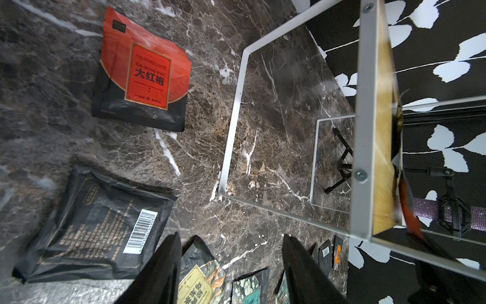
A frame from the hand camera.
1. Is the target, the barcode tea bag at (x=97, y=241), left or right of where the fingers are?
Left.
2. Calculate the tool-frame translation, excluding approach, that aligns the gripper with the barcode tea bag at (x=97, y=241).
0.114 metres left, then 0.037 metres down.
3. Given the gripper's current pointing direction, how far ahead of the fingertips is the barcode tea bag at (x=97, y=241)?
Around 0.028 metres.
